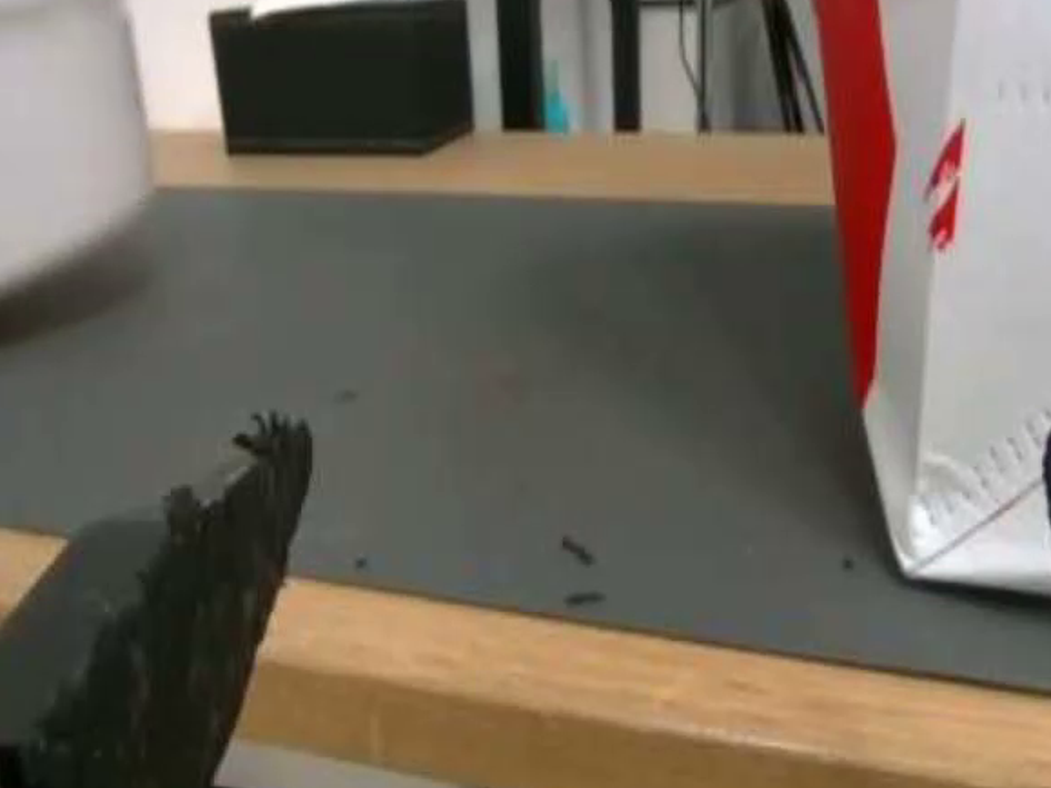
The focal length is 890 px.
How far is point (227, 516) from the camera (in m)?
0.110
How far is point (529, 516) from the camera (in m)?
0.289
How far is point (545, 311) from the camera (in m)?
0.446
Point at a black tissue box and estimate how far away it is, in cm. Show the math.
Location: (362, 77)
Opposite edges: (218, 87), (468, 73)
Apparent size = sqrt((468 - 218)**2 + (87 - 73)**2) = 250 px
Actual size ~ 22.7 cm
Depth = focal length * actual size / apparent size = 890 * 22.7 / 250 = 80.8 cm
